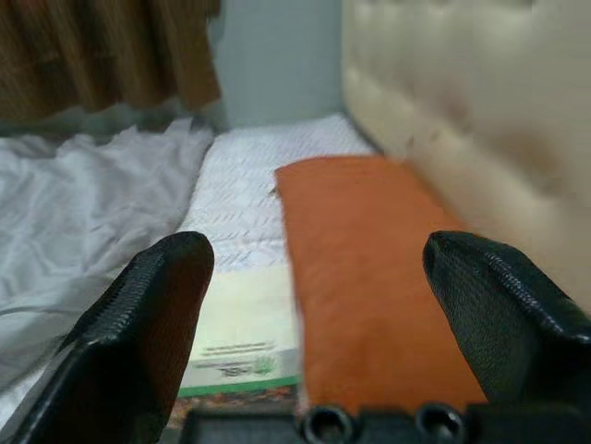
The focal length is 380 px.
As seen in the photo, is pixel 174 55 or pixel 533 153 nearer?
pixel 533 153

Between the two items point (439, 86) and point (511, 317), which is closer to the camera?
point (511, 317)

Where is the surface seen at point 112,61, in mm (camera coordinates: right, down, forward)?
(-461, -395, 937)

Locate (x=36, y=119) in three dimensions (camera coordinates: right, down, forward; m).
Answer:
(-0.635, -0.243, 0.915)

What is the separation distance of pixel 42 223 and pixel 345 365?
65.9 centimetres

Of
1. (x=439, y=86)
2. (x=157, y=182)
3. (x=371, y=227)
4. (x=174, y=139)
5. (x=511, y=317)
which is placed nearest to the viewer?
(x=511, y=317)

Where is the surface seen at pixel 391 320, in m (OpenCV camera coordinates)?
(0.078, 0.083, 0.306)

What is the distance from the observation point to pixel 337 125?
3.410ft

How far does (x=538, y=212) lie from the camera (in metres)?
0.347

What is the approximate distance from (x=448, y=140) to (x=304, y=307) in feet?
1.028

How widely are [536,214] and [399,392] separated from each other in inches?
8.55

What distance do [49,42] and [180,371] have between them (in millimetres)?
1115

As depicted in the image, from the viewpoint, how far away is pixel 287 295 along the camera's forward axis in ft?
1.612

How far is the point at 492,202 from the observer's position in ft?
1.368

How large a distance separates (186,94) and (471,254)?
38.48 inches

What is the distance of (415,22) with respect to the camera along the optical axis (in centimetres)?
56.6

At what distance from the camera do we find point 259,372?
39.8 centimetres

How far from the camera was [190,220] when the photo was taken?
0.692 metres

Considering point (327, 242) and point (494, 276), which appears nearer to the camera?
point (494, 276)

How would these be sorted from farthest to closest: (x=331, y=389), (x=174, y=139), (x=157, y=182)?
(x=174, y=139), (x=157, y=182), (x=331, y=389)

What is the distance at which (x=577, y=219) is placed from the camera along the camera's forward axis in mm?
305

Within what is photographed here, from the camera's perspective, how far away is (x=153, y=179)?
30.86 inches

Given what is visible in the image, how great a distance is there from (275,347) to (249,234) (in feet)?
0.798
